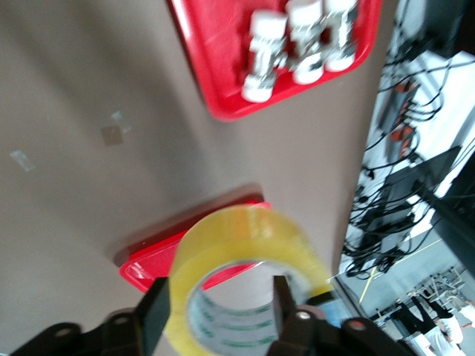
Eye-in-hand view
Question: To get my fingers lined up with the tape at <236, 235>, which way and how far do I move sideways? (in mm) Answer in JSON. Use signs: + is right.
Answer: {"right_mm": 8}

Question: How far ahead, along the approach direction, is the tape at <236, 235> from the gripper fingers? (in mm) Answer in JSON.
Answer: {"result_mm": 11}

